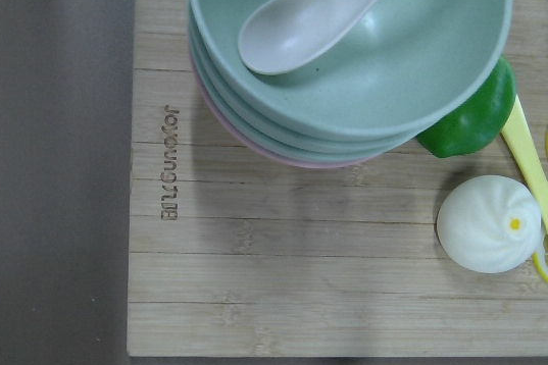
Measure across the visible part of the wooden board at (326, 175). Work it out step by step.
Actual size ~ 24.9 cm
Endpoints: (131, 175), (518, 175)
Size in the image = 518 - 131 = 387 px
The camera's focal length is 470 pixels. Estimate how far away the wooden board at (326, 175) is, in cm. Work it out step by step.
Depth = focal length * actual size / size in the image = 470 * 24.9 / 387 = 30.2 cm
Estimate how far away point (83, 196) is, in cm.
30.1
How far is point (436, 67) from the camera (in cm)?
21.7
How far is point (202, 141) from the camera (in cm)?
29.0
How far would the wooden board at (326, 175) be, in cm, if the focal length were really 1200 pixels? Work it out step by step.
Depth = focal length * actual size / size in the image = 1200 * 24.9 / 387 = 77.2 cm
